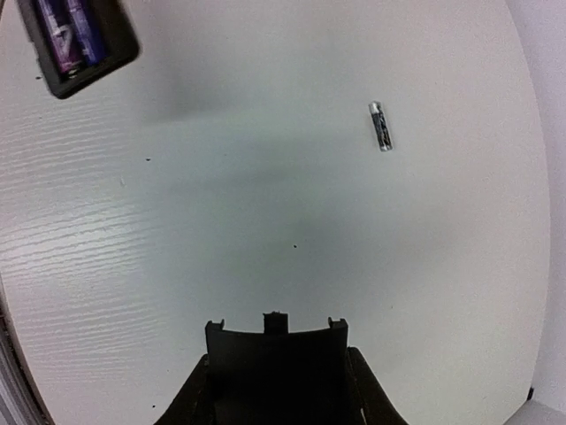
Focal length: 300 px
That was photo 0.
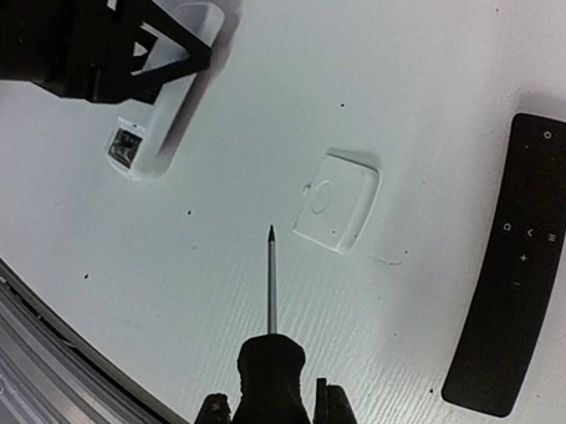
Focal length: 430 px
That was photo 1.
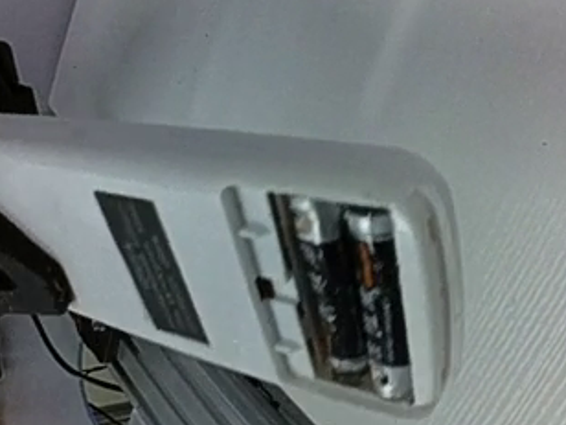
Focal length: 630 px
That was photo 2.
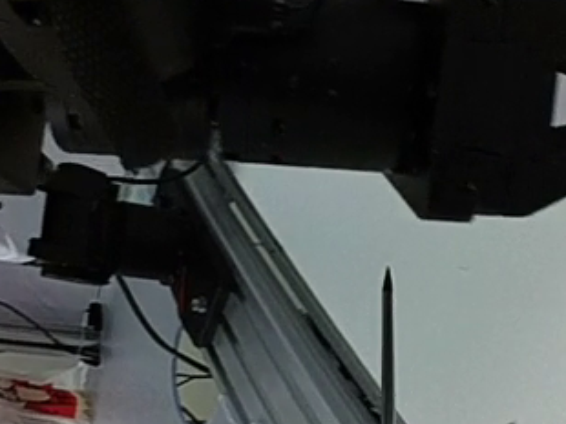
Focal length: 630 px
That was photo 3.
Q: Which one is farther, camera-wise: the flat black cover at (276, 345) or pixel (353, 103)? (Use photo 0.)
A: pixel (353, 103)
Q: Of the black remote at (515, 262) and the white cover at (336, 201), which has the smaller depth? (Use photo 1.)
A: black remote
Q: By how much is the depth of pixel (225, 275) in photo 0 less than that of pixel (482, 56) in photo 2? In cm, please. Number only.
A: 6
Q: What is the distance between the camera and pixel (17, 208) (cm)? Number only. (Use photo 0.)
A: 16
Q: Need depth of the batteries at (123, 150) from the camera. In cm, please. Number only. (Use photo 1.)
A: 29
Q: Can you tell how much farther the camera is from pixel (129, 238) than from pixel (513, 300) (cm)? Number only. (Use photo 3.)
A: 24
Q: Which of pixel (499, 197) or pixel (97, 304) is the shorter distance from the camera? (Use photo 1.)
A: pixel (499, 197)
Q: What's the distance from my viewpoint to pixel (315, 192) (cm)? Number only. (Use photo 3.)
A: 41
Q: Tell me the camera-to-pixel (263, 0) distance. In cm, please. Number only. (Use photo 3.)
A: 16
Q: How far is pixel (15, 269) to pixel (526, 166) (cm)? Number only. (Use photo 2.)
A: 20
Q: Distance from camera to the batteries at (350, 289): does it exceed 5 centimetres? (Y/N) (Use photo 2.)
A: Y.
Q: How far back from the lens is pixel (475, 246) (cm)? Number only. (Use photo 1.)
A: 21
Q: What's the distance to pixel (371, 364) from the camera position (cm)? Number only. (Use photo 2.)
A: 11
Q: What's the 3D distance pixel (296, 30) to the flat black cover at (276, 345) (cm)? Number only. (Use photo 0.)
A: 24
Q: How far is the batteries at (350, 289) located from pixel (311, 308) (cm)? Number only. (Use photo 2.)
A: 1
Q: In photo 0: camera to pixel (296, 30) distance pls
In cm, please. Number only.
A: 22
